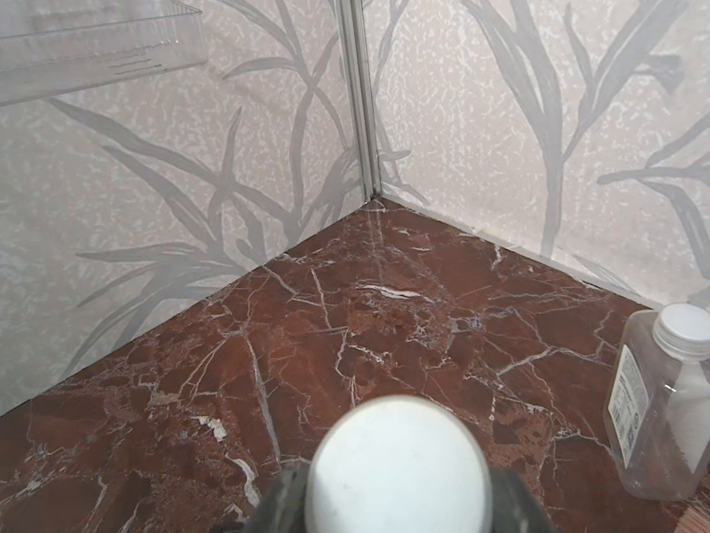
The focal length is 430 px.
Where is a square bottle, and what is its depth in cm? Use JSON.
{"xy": [664, 404], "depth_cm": 32.3}
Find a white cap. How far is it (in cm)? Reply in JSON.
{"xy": [400, 523], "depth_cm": 7.7}
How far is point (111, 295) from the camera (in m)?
0.64
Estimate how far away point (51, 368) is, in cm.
61.0
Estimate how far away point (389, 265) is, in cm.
69.0
